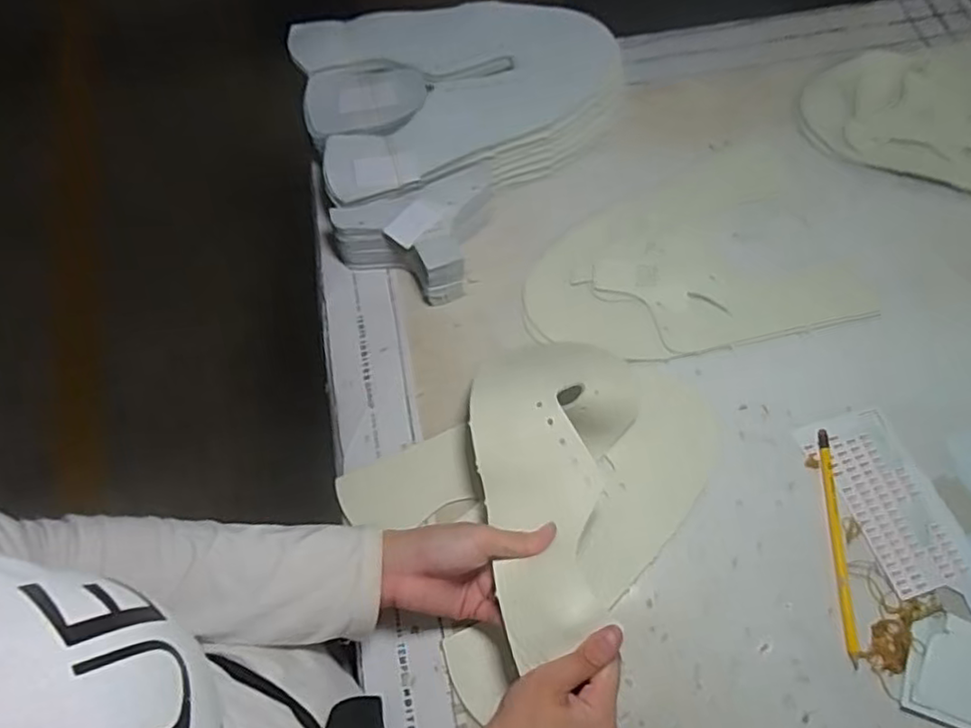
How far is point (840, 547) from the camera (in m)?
0.496
